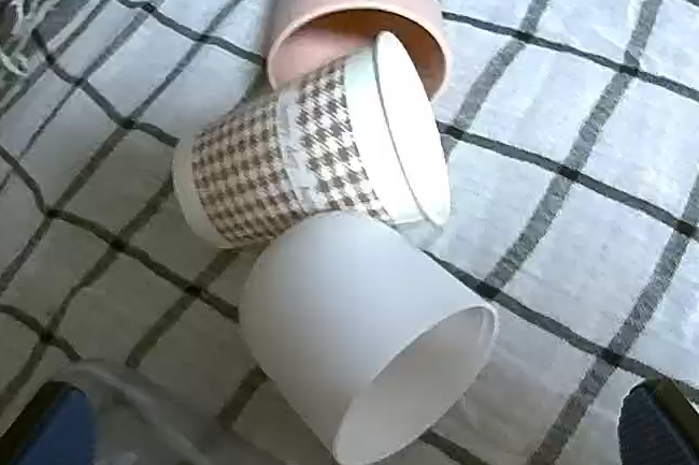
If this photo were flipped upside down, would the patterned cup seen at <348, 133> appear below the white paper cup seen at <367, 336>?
Yes
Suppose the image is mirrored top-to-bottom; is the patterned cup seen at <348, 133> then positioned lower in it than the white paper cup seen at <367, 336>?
Yes
